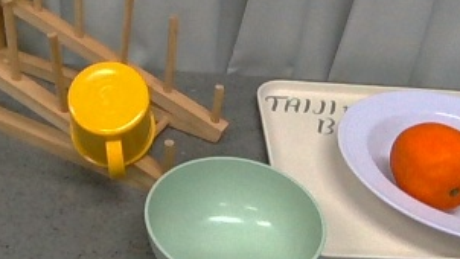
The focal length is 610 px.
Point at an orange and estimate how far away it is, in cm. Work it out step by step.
Location: (436, 165)
Edge pixels: (414, 198), (459, 130)
Size in pixels = sqrt((459 - 414)**2 + (198 - 130)**2) = 82 px
True size ~ 7.3 cm
Distance = focal length * true size / size in pixels = 610 * 7.3 / 82 = 54.3 cm
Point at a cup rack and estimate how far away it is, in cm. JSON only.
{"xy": [14, 66], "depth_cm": 59.7}
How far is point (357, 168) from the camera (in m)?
0.564
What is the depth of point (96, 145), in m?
0.504
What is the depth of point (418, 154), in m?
0.539
